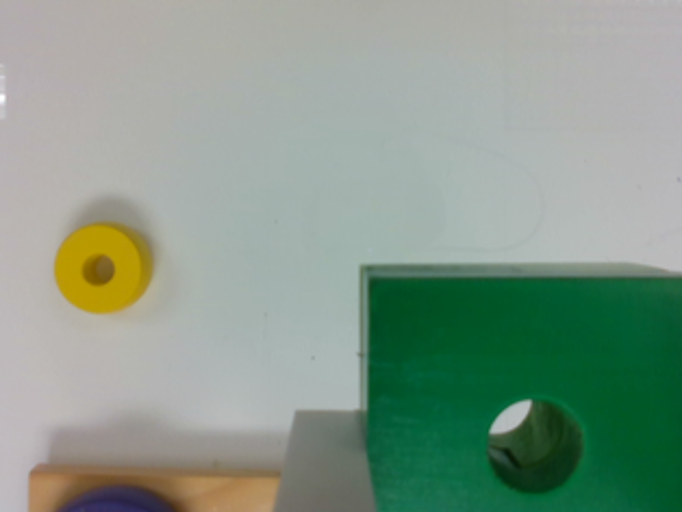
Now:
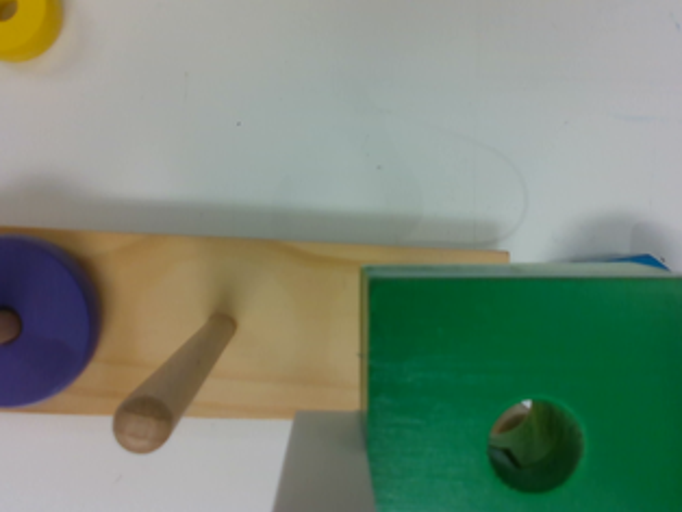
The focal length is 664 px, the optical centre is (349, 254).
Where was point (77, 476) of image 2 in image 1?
out of view
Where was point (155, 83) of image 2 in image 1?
[237, 323]
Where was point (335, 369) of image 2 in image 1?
out of view
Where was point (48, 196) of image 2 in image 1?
[140, 430]
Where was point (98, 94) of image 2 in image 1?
[186, 334]
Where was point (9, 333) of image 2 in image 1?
out of view
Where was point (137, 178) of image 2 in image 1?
[221, 411]
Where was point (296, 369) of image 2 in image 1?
out of view
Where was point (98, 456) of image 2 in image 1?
out of view
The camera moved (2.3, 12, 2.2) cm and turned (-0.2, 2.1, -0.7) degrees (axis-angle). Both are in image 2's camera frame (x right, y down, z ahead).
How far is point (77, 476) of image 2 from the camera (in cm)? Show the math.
Same point in image 1: out of view, so can't triangulate
Depth ≈ 33.6 cm
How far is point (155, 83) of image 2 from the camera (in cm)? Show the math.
Same point in image 1: (237, 323)
Lens distortion: small
With the camera's turn undone = (237, 323) rotated by (0.2, -2.1, 0.7) degrees = (211, 320)
Parallax in y = 320 − 83 = 237 px
Pixels from centre = 320 − 254 = 66 px
Depth = (focal length × move down − pixels from centre × move ahead) ÷ parallax = (664 × 12 − 66 × 2.2) ÷ 237 = (7968 − 145.2) ÷ 237 = 7822.8 ÷ 237 = 33.0 cm
